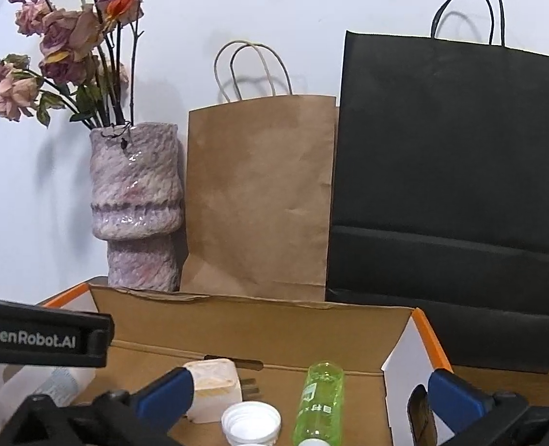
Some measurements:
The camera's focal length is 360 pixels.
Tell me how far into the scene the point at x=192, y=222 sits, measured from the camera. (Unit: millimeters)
484 mm
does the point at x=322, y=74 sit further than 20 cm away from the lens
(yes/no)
yes
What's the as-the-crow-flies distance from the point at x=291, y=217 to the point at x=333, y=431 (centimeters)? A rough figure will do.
25 cm
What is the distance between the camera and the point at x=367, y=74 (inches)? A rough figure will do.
13 in
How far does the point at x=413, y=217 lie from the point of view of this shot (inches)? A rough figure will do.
13 in
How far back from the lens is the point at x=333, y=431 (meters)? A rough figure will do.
0.20 m
